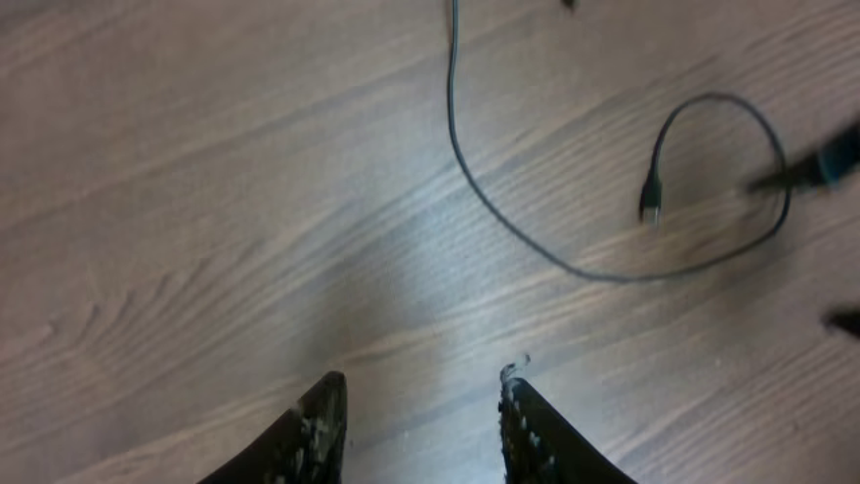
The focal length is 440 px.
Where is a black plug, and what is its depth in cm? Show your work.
Location: (652, 188)
Edges: (650, 170), (650, 222)
Size in pixels = 222 - 170 = 52 px
Real size ~ 4.8 cm
Distance = focal length * real size / size in pixels = 440 * 4.8 / 52 = 40.6 cm
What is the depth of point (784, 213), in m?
0.403
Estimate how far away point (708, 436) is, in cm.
39.1
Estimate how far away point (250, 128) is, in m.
0.377
